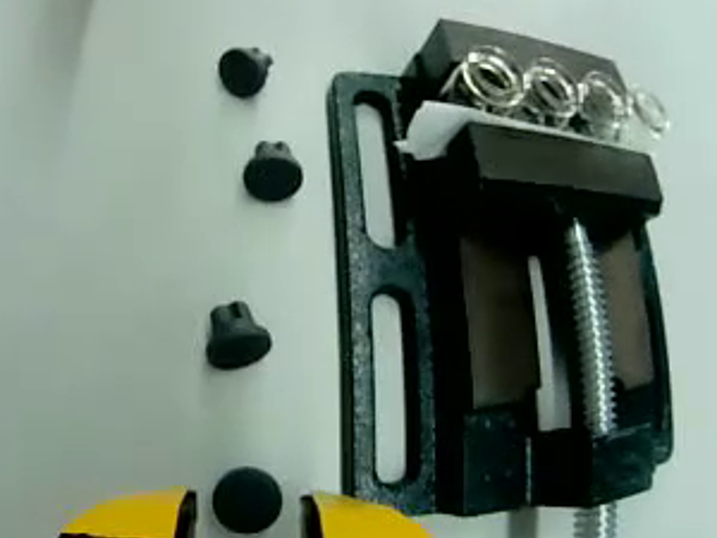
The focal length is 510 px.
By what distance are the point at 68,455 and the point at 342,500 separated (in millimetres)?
84

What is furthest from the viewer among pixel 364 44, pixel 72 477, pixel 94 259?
pixel 364 44

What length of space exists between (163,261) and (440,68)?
0.351 feet

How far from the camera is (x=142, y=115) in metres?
0.162

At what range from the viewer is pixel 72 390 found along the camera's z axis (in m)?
0.130

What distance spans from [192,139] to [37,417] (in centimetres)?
10.6

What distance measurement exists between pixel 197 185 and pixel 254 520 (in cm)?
10.6

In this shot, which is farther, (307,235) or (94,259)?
(307,235)

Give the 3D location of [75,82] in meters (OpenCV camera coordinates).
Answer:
(-0.103, -0.071, 0.159)

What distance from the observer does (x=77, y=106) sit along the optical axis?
0.156m

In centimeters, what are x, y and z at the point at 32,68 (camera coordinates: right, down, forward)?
(-12.3, -8.0, 15.6)

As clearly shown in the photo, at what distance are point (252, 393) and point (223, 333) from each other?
0.074 feet

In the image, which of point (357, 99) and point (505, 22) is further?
point (505, 22)

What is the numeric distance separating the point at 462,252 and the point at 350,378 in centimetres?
5.0

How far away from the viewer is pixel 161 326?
14.3 cm

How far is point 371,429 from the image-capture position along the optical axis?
146 millimetres

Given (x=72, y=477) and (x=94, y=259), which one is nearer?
(x=72, y=477)

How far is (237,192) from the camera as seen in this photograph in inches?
6.39

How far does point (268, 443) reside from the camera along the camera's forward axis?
142 millimetres

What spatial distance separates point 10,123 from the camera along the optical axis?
0.148m

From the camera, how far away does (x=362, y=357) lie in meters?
0.151

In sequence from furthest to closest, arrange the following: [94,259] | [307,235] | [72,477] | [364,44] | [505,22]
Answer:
[505,22]
[364,44]
[307,235]
[94,259]
[72,477]

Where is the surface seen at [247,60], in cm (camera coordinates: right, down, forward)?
(-3.6, -7.3, 16.3)
